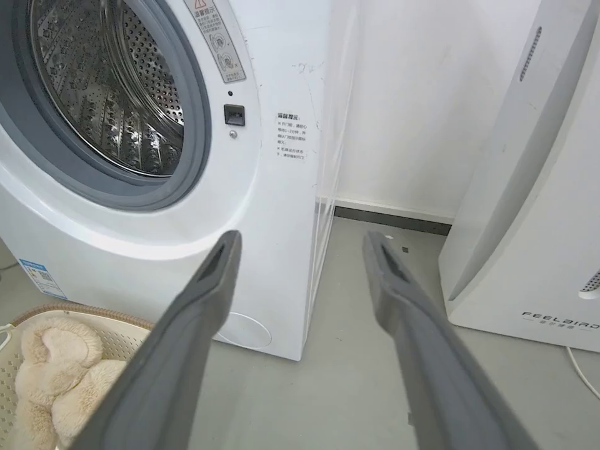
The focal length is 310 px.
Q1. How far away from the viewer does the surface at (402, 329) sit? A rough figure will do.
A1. That's 8 centimeters.

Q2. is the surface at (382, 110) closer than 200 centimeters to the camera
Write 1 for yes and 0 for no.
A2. 1

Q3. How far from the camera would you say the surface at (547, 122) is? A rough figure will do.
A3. Somewhere near 42 centimeters.

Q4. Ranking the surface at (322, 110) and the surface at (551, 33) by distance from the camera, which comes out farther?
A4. The surface at (551, 33).

